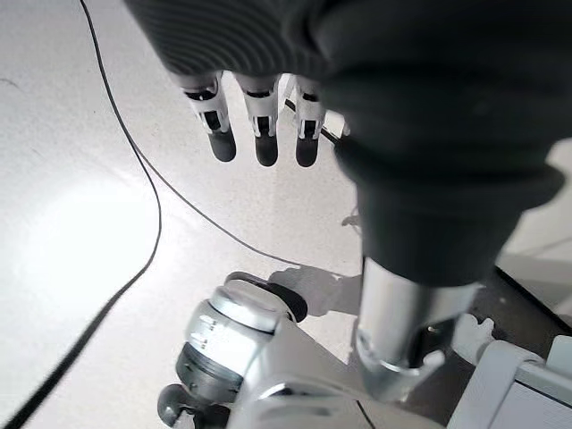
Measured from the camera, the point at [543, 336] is 0.653 m away.
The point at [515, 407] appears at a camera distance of 0.449 m.
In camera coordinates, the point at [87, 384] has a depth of 0.553 m.
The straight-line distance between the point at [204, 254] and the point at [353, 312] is 0.361 m.
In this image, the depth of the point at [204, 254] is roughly 0.601 m.
